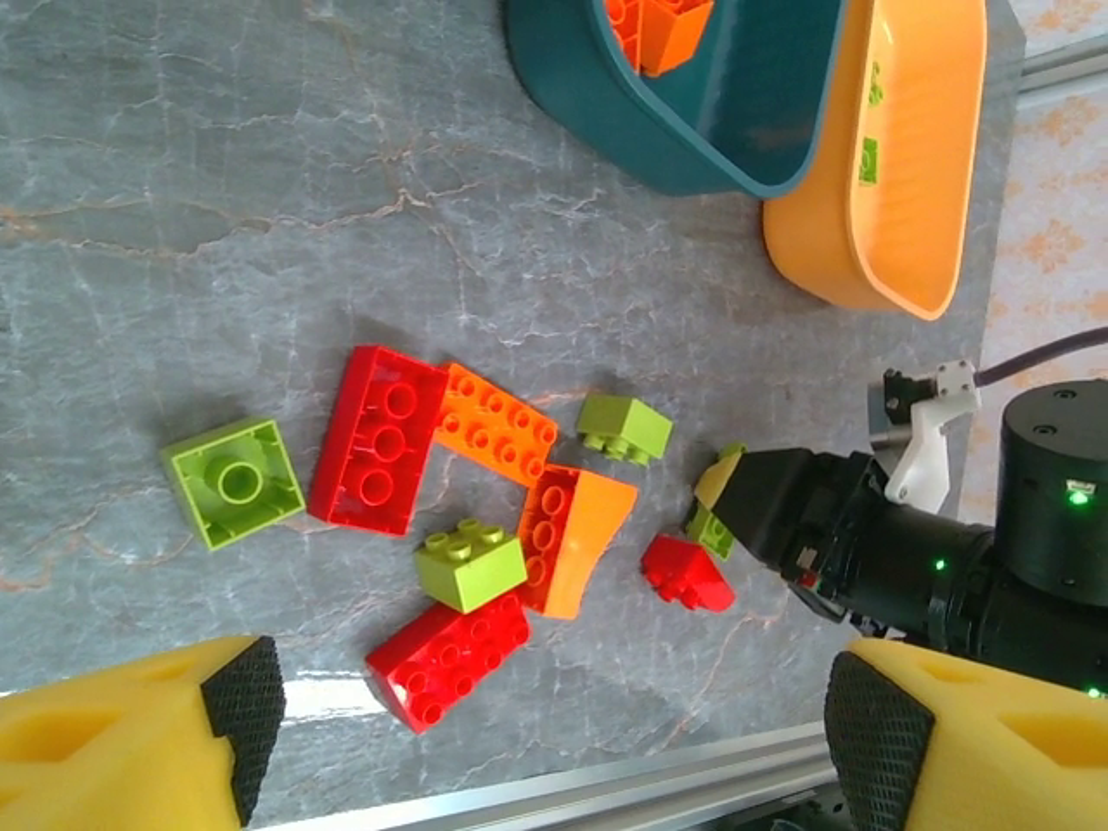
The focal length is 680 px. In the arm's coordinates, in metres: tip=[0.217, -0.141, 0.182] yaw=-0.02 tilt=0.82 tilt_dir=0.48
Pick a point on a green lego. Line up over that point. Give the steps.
Green lego: pixel (232, 476)
Going straight down, the gripper lands at: (214, 500)
Gap right in the image ≈ 0.006 m
Gap up in the image ≈ 0.006 m
Image right, in the arm's axes = (cos(yaw), sin(yaw)) = (cos(-0.02), sin(-0.02)) = (1.000, -0.020)
Image up, in the arm's axes = (-sin(yaw), cos(yaw)) = (0.020, 1.000)
Move = gap right × image right + gap up × image up = 0.006 × (1.000, -0.020) + 0.006 × (0.020, 1.000) = (0.006, 0.006) m
Goal = tip + move = (0.217, -0.141) + (0.006, 0.006) = (0.223, -0.135) m
Length of the move = √(0.006² + 0.006²) = 0.008 m
Already lined up (within 0.02 m)? 0.008 < 0.02, so yes
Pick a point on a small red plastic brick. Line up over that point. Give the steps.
Small red plastic brick: pixel (371, 466)
Going straight down, the gripper lands at: (214, 500)
Gap right in the image ≈ 0.052 m
Gap up in the image ≈ 0.004 m
Image right, in the arm's axes = (cos(yaw), sin(yaw)) = (cos(-0.02), sin(-0.02)) = (1.000, -0.020)
Image up, in the arm's axes = (-sin(yaw), cos(yaw)) = (0.020, 1.000)
Move = gap right × image right + gap up × image up = 0.052 × (1.000, -0.020) + 0.004 × (0.020, 1.000) = (0.052, 0.003) m
Goal = tip + move = (0.217, -0.141) + (0.052, 0.003) = (0.269, -0.138) m
Length of the move = √(0.052² + 0.003²) = 0.052 m
Already lined up (within 0.02 m)? 0.052 ≥ 0.02, so no
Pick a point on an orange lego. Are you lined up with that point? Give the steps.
Orange lego: pixel (487, 425)
Going straight down, the gripper lands at: (214, 500)
Gap right in the image ≈ 0.110 m
Gap up in the image ≈ 0.014 m
Image right, in the arm's axes = (cos(yaw), sin(yaw)) = (cos(-0.02), sin(-0.02)) = (1.000, -0.020)
Image up, in the arm's axes = (-sin(yaw), cos(yaw)) = (0.020, 1.000)
Move = gap right × image right + gap up × image up = 0.110 × (1.000, -0.020) + 0.014 × (0.020, 1.000) = (0.110, 0.012) m
Goal = tip + move = (0.217, -0.141) + (0.110, 0.012) = (0.327, -0.129) m
Length of the move = √(0.110² + 0.012²) = 0.111 m
Lined up (within 0.02 m)? 0.111 ≥ 0.02, so no
